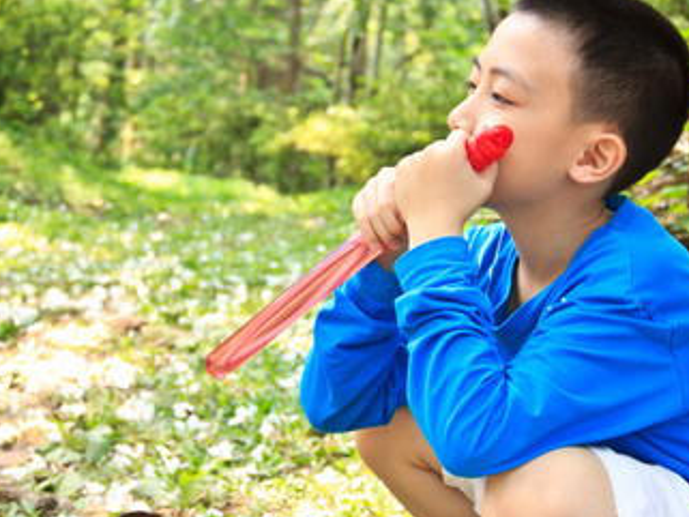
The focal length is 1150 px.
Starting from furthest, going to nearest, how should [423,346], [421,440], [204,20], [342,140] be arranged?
[204,20]
[342,140]
[421,440]
[423,346]

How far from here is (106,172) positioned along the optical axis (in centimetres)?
1203

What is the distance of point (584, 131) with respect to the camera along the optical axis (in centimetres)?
202

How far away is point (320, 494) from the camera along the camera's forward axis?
3.25 metres

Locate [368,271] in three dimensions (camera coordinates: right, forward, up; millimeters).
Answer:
(44, 2205, -24)

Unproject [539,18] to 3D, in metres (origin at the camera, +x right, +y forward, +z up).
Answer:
(0.35, 2.04, 0.43)

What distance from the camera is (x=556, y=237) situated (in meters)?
2.12

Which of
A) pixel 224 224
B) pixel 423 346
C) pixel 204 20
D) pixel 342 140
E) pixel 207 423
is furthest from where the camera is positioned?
pixel 204 20

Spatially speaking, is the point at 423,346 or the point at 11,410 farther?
the point at 11,410

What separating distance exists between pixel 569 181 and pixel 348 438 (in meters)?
1.84

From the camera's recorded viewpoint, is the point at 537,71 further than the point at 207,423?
No

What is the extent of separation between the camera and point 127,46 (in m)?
12.2

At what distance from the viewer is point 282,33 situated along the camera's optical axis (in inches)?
701

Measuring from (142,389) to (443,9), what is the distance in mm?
13523

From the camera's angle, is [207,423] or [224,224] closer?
[207,423]

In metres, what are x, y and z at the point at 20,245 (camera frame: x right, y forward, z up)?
(-1.98, 6.91, 0.08)

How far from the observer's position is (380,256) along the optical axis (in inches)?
86.3

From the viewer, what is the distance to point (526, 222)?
2119mm

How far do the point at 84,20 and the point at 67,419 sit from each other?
810 centimetres

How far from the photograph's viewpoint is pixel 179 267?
6.62m

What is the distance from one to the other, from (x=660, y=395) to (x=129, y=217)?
8170mm

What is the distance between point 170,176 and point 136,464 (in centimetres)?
1048

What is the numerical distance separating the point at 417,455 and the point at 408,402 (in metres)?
0.23
